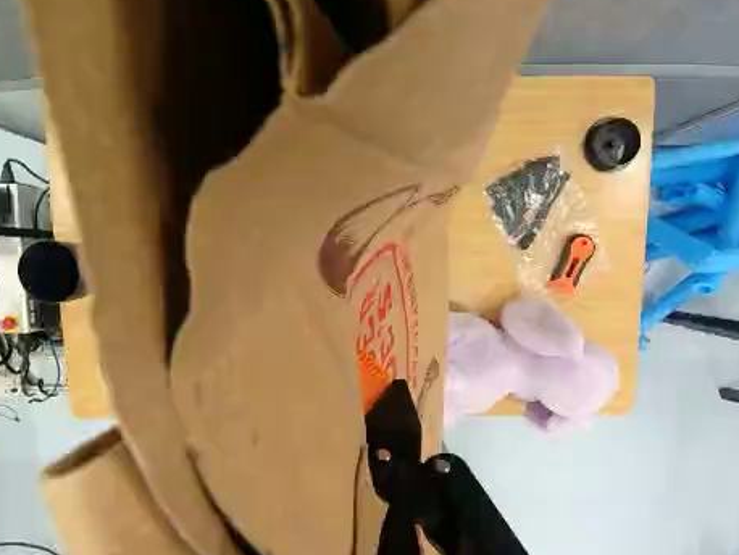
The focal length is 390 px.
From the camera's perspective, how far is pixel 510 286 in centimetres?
70.1

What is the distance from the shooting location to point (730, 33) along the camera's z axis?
0.62m

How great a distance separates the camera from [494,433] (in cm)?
142.8

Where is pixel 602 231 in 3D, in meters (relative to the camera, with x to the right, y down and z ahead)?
(0.408, -0.080, 0.702)

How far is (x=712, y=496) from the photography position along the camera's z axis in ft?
4.83

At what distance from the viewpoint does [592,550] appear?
1.47m

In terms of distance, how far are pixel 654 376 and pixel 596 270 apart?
3.467 feet

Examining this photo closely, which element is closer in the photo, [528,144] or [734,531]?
[528,144]

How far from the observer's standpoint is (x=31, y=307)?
866 millimetres

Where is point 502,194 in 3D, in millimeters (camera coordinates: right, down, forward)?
(228, -143, 692)

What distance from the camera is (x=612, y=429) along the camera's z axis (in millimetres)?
1448

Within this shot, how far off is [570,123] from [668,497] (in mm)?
1583

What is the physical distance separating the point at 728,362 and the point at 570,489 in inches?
29.70

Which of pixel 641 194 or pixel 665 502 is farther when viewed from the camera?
pixel 665 502

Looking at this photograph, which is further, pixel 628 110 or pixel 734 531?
pixel 734 531

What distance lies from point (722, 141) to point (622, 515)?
53.36 inches

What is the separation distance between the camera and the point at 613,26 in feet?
1.99
